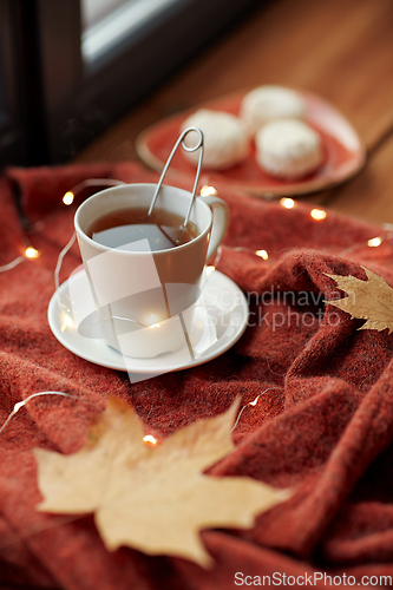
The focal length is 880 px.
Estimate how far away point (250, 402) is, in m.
0.568
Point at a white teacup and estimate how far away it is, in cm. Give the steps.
Pixel: (144, 273)
Edge pixels: (124, 354), (169, 187)
Apparent size = √((169 - 124)² + (354 - 187)²) = 173 px
Real size ≈ 11.1 cm
Depth = focal length × real size / apparent size = 880 × 11.1 / 173 = 56.5 cm
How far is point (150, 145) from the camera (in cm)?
86.0
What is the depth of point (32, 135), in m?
0.814
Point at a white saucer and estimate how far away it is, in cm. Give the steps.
Pixel: (104, 355)
Edge pixels: (57, 336), (246, 322)
Apparent size = √((246 - 57)² + (336 - 322)²) = 190 px
Real size ≈ 13.0 cm
Depth = focal length × real size / apparent size = 880 × 13.0 / 190 = 60.2 cm
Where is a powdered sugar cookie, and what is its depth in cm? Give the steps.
Pixel: (270, 106)
Edge pixels: (240, 112), (303, 100)
Apparent size = √((303 - 240)² + (112 - 100)²) = 64 px
Real size ≈ 6.5 cm
Depth = focal length × real size / apparent size = 880 × 6.5 / 64 = 89.4 cm
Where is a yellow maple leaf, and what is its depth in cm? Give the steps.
Pixel: (152, 485)
Edge pixels: (39, 471), (285, 499)
Apparent size = √((285 - 39)² + (499 - 471)²) = 248 px
Real size ≈ 13.2 cm
Depth = focal length × real size / apparent size = 880 × 13.2 / 248 = 46.8 cm
